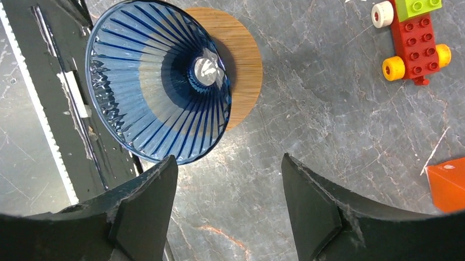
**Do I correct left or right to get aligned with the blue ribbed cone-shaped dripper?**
Pretty sure it's left.

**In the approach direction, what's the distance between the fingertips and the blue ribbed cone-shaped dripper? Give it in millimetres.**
Approximately 68 mm.

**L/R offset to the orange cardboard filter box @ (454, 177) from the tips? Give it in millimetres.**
Best guess: 251 mm to the right.

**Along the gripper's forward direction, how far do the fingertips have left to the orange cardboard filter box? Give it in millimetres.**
58 mm along the approach axis.

